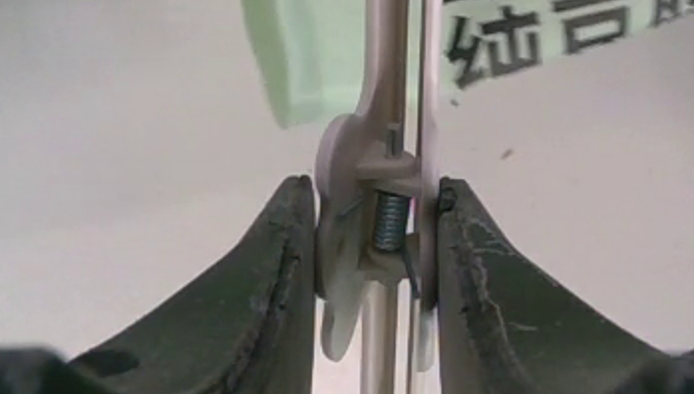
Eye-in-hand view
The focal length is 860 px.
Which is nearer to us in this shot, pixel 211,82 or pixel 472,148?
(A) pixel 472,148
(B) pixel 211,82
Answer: B
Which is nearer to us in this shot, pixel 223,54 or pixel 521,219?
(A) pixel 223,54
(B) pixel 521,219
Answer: A
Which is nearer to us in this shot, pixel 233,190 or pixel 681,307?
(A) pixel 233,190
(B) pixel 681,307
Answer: A
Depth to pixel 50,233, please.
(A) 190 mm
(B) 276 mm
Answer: B
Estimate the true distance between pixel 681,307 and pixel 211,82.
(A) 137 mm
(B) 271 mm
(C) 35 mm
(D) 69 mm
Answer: B
